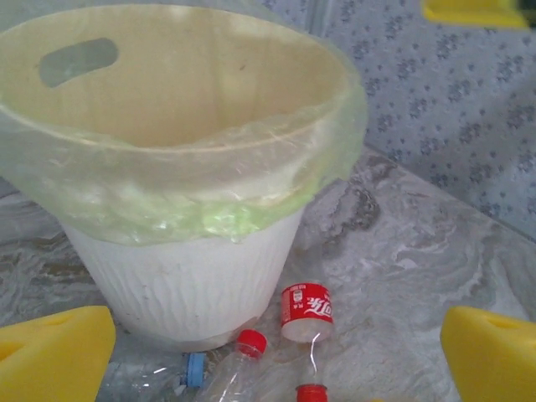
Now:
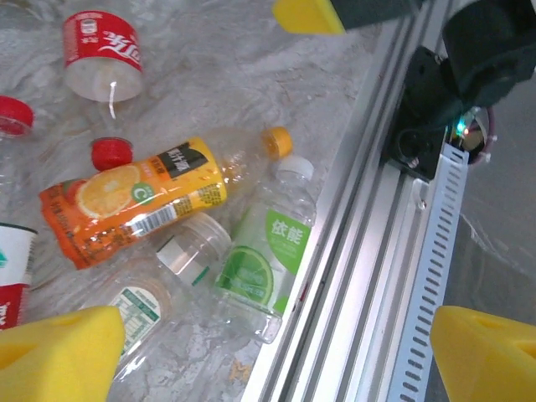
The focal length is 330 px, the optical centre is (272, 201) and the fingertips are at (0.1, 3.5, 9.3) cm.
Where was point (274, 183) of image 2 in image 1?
out of view
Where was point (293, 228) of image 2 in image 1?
out of view
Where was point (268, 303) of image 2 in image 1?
out of view
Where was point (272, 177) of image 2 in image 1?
out of view
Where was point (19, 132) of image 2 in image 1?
[254, 356]
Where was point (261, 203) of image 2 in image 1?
out of view
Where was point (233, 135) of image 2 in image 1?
[404, 399]
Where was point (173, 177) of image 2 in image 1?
out of view
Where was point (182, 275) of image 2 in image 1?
out of view
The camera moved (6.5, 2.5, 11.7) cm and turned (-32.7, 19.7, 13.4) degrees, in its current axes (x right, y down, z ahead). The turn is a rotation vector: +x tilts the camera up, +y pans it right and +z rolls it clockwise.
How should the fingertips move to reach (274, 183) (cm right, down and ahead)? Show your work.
In image 1: out of view, so can't triangulate
Estimated depth: about 30.6 cm
Right of the camera = (x - centre x) * depth / focal length = (274 - 272) * 30.6 / 330 = 0.2 cm
Down from the camera = (y - centre y) * depth / focal length = (183 - 201) * 30.6 / 330 = -1.7 cm
Offset = (right, down, depth) - fingertips = (0.2, -1.7, 30.6) - (0.1, 3.5, 9.3) = (0.1, -5.2, 21.3) cm
Would the fingertips close on that exact spot? no
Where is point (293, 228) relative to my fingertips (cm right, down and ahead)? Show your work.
In image 1: out of view, so can't triangulate
Estimated depth: about 26.6 cm
Right of the camera = (x - centre x) * depth / focal length = (293 - 272) * 26.6 / 330 = 1.7 cm
Down from the camera = (y - centre y) * depth / focal length = (228 - 201) * 26.6 / 330 = 2.2 cm
Offset = (right, down, depth) - fingertips = (1.7, 2.2, 26.6) - (0.1, 3.5, 9.3) = (1.6, -1.3, 17.3) cm
Would the fingertips close on that exact spot? no
